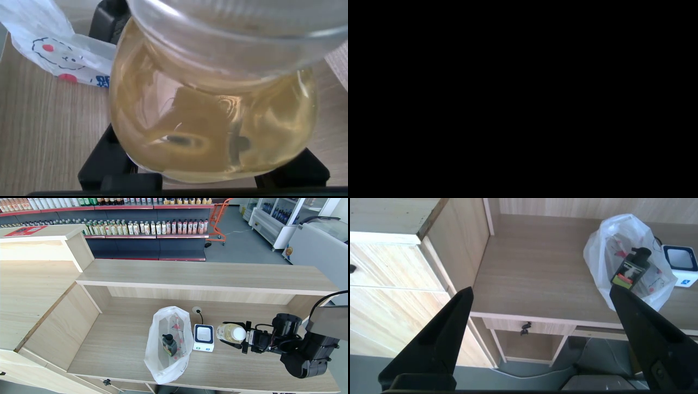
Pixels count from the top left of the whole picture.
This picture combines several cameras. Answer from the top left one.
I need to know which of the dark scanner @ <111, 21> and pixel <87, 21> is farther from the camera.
Pixel <87, 21>.
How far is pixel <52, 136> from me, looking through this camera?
Around 22.6 cm.
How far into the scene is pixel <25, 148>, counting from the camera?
Around 20.5 cm.
